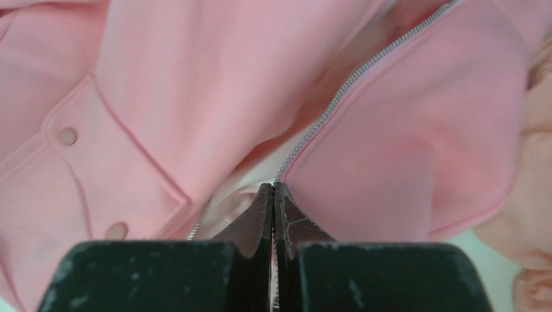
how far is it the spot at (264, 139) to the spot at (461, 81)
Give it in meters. 0.141 m
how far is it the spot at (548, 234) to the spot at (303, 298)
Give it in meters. 0.316 m
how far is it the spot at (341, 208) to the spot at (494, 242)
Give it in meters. 0.210 m
